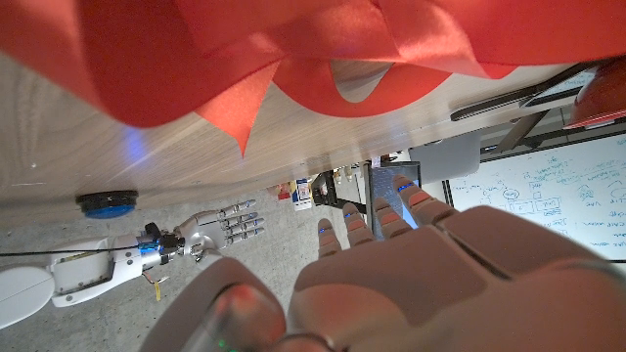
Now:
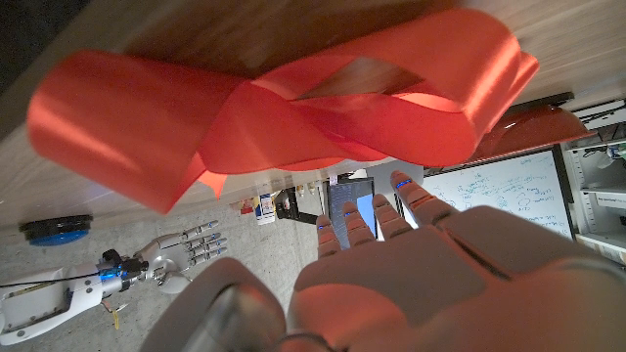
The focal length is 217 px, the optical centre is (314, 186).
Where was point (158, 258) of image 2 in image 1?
[196, 235]
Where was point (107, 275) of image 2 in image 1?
[146, 248]
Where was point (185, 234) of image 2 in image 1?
[222, 211]
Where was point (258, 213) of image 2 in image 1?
[295, 199]
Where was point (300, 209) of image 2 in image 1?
[338, 195]
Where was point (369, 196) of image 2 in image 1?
[414, 181]
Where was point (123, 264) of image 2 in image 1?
[161, 239]
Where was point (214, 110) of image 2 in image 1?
out of view
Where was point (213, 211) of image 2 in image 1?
[252, 196]
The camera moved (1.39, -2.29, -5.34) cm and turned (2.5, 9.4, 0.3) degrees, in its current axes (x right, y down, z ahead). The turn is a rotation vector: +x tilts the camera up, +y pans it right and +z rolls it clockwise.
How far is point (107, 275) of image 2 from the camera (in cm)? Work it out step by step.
Match in image 1: (146, 248)
Lens distortion: small, but non-square pixels can throw off triangulation
Depth: about 38.1 cm
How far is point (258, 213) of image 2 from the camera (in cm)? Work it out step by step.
Match in image 1: (295, 199)
Lens distortion: small
With the camera's turn undone = (295, 199) rotated by (-2.5, -9.4, -0.3) degrees = (258, 209)
Disparity in y = 209 - 213 = -4 px, too small to triangulate
Depth: about 126.3 cm
